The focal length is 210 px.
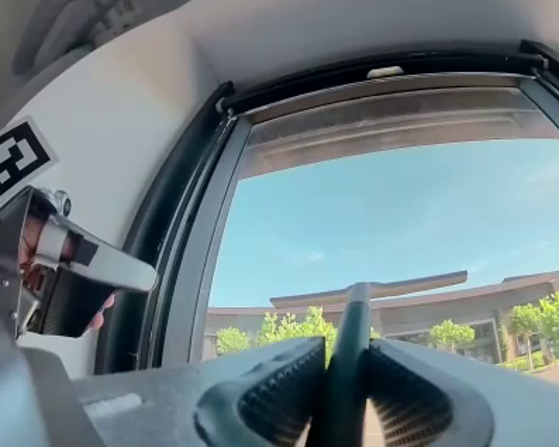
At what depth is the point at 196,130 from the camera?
18.84 inches

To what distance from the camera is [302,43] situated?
1.557 feet

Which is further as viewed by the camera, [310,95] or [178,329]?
[310,95]

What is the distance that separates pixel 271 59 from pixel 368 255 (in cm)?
57.1

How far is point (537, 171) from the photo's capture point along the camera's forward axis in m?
0.206

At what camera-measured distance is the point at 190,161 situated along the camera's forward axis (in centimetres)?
44.5

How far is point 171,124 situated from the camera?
0.459m

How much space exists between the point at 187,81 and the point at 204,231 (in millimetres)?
394

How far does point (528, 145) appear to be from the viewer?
0.230 m

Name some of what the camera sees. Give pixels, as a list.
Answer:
- handle (344,347)

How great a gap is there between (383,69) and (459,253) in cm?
39.3

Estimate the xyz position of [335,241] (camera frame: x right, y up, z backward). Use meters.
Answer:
(0.093, -0.031, -0.349)

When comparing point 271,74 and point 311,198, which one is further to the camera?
point 271,74

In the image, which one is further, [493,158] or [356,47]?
[356,47]

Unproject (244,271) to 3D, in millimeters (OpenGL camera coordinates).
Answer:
(-67, -87, -401)

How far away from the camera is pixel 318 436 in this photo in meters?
0.060

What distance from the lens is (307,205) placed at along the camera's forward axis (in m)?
0.414

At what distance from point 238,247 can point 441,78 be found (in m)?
0.609
